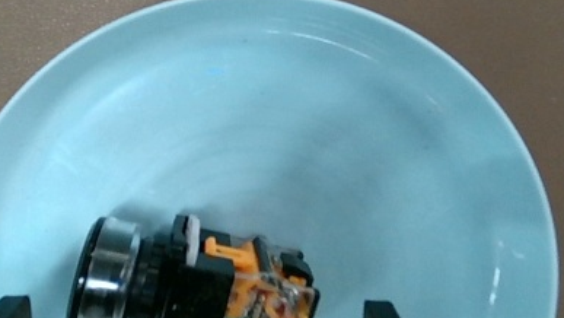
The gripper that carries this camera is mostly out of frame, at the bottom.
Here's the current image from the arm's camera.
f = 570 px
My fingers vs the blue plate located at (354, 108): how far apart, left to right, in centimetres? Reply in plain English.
Just about 4.8 cm right.

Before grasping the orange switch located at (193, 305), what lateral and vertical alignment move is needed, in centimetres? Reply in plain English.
Just 0.2 cm left and 0.6 cm up.

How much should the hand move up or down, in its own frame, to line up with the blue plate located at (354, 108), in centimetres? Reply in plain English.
It's 5.8 cm up in the gripper's frame.

